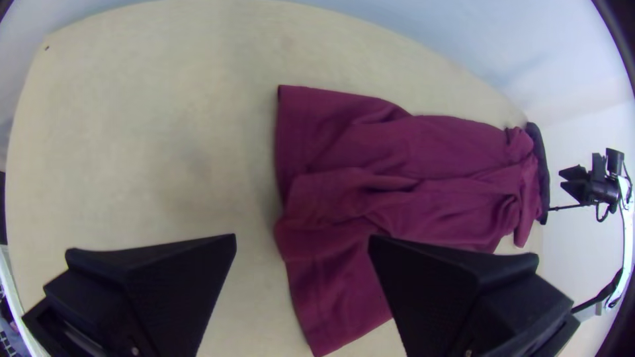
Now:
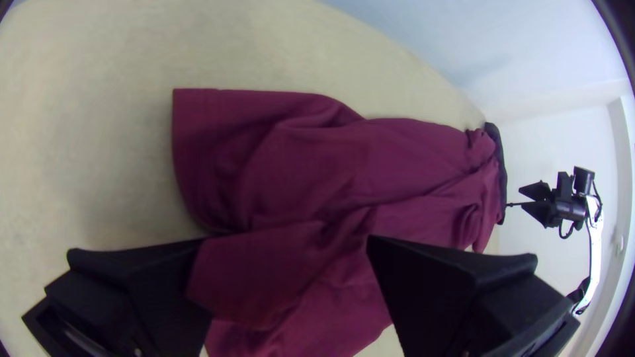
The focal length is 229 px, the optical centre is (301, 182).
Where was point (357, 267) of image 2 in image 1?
[396, 229]
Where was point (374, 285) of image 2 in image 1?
hidden
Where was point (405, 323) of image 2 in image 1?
on the gripper
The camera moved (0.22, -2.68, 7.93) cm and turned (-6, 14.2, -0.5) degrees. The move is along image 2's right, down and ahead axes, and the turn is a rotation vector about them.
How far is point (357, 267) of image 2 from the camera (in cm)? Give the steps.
Same point in image 1: (396, 229)
Lens distortion: too large to triangulate
Depth by eye ≈ 11.9 cm
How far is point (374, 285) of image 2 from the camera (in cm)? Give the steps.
Same point in image 1: hidden, so can't triangulate
Depth by eye ≈ 12.6 cm
